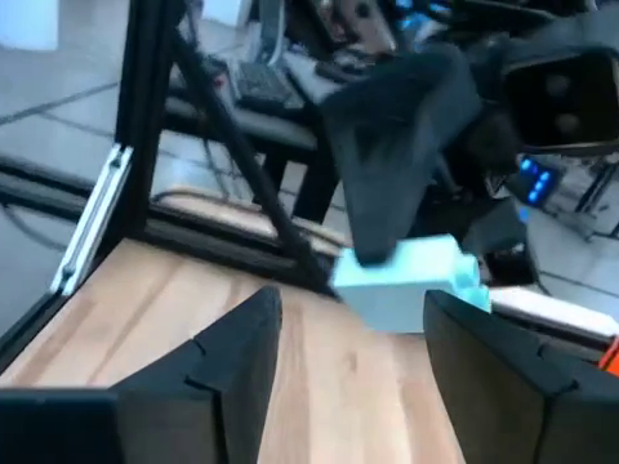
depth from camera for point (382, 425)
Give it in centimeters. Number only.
36.5
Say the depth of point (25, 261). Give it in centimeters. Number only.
153.2
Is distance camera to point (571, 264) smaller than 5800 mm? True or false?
true
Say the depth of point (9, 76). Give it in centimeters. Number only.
294.2
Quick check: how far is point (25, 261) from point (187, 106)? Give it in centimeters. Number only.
119.3
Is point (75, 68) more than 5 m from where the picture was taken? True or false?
false
